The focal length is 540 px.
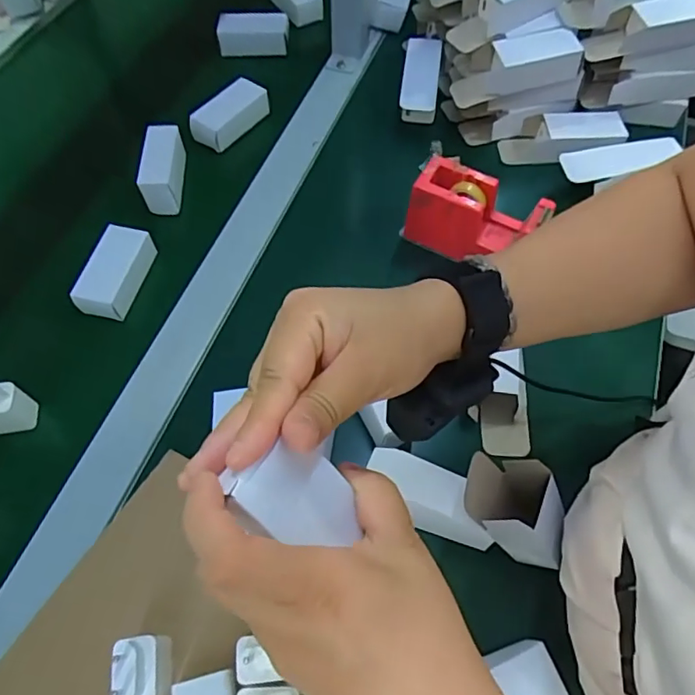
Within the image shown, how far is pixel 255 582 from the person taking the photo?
0.586 ft

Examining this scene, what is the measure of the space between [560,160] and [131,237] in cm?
46.5

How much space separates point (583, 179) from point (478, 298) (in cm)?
40.7

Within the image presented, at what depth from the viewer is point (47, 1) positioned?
0.803 meters

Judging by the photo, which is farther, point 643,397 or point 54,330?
point 54,330

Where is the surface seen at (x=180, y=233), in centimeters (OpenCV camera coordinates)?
(-21.9, -15.0, 71.1)

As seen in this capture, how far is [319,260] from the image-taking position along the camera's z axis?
2.432 ft

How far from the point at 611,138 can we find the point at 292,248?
40.0cm

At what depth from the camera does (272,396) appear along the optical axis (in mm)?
208

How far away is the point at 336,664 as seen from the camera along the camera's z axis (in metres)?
0.188

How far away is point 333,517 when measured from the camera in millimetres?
223

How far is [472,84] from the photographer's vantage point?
59.2 centimetres

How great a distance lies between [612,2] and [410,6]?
252 millimetres

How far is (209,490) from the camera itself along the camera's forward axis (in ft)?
0.625

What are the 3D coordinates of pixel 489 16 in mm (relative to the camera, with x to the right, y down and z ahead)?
(155, -359, 588)

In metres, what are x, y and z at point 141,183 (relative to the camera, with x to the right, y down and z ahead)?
(-0.216, -0.172, 0.566)

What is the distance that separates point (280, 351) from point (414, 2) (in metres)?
0.667

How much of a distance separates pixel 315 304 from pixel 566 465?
35.7 cm

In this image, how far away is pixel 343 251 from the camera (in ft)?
2.406

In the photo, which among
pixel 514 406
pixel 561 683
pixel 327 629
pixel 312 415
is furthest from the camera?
pixel 514 406

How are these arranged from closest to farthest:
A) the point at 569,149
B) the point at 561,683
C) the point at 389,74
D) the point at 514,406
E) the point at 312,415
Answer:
1. the point at 312,415
2. the point at 561,683
3. the point at 514,406
4. the point at 569,149
5. the point at 389,74

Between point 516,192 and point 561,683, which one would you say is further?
point 516,192

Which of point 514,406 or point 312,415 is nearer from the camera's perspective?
point 312,415
